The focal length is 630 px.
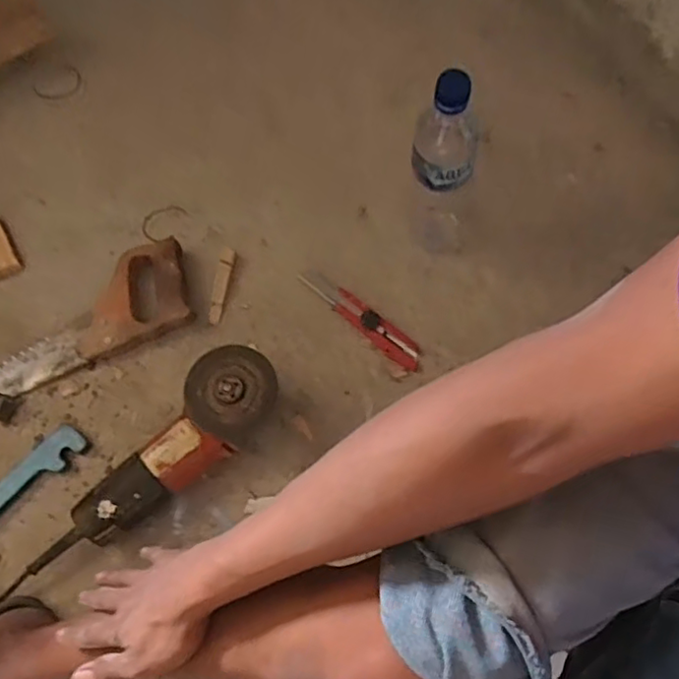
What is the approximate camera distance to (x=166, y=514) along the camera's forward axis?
0.714 meters

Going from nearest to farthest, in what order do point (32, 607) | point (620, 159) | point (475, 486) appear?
1. point (475, 486)
2. point (32, 607)
3. point (620, 159)

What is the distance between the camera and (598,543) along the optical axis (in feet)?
1.130

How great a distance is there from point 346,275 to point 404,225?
0.097 meters

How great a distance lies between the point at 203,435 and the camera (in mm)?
678

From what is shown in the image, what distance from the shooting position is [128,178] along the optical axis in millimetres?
875

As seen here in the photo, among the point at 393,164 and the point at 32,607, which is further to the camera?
the point at 393,164

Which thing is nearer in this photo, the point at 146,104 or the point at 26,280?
the point at 26,280

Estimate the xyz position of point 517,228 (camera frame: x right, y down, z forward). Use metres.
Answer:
(0.219, -0.124, 0.825)

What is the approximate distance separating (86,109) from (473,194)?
51.5cm

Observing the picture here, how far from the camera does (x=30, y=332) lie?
2.650 feet

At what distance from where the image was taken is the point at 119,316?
76.7cm

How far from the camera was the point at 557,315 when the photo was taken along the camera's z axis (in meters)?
0.791

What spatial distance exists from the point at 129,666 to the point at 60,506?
367 millimetres

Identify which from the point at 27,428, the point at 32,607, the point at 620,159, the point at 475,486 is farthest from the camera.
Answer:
the point at 620,159

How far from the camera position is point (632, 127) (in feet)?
2.828

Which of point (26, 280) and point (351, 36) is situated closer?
point (26, 280)

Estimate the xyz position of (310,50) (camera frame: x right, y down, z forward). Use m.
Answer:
(-0.036, -0.355, 0.931)

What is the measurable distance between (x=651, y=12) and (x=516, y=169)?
219 millimetres

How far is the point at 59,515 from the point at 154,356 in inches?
8.57

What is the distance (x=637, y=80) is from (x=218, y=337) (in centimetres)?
60.3

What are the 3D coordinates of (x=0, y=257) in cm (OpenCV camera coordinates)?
(-41.1, -8.7, 82.2)

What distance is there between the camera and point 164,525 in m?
0.709
